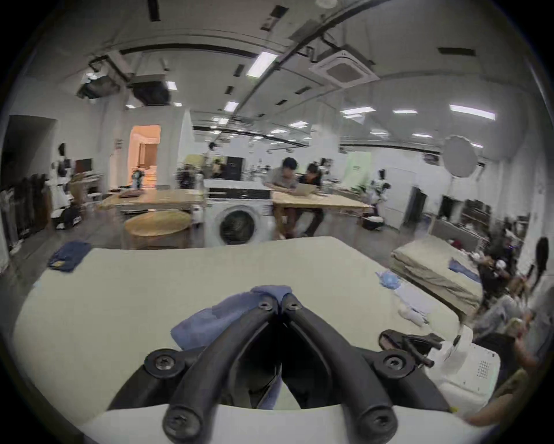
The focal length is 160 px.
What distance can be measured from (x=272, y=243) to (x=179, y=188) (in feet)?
6.549

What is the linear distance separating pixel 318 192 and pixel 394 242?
2228 mm

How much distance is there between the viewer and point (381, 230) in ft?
12.357

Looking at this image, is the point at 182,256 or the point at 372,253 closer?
the point at 182,256

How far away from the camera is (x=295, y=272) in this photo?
0.755 meters

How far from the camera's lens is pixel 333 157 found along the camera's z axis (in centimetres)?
639.3

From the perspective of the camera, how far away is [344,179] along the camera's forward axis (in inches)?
202.21

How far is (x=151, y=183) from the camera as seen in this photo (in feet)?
15.088

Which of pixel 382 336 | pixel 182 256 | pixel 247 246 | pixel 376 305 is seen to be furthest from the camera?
pixel 247 246

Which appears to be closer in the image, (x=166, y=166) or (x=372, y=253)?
(x=372, y=253)

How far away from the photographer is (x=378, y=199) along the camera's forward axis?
345.4cm

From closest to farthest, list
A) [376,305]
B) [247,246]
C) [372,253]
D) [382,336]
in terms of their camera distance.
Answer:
[382,336], [376,305], [247,246], [372,253]

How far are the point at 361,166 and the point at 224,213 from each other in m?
4.693

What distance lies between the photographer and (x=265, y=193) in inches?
55.00

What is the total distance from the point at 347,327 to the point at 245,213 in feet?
3.781

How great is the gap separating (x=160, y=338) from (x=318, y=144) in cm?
712.4

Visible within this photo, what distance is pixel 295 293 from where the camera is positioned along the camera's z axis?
0.608 metres

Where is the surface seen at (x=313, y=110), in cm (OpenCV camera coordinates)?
(161.4, -498.0, 614.0)

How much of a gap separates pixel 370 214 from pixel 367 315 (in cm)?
393.7

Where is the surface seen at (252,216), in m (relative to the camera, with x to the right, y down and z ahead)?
(-0.213, -0.056, 1.419)

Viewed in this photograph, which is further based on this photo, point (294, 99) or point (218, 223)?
point (294, 99)

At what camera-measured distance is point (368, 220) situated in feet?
11.525

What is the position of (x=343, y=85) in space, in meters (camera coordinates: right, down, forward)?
(1.460, -3.037, 2.615)
